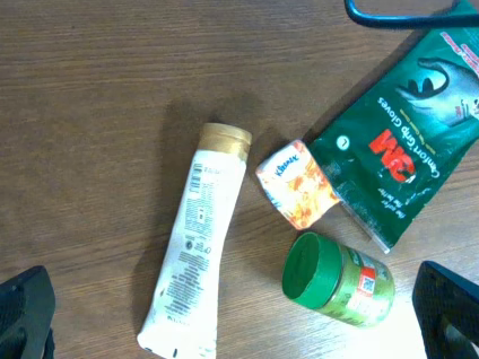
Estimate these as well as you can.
> Turned a quarter turn clockwise, would the tan cap at (224,138) sit above the green ribbed cap at (314,263) in the picture?
A. yes
B. no
A
> Panning which way, left or right, would be sensible if you want the green ribbed cap at (314,263) centred in the shot?
A. left
B. right
B
> Treating the picture as a map oriented with south at the top, which is further south: the green ribbed cap at (314,263) or the tan cap at (224,138)?
A. the tan cap
B. the green ribbed cap
A
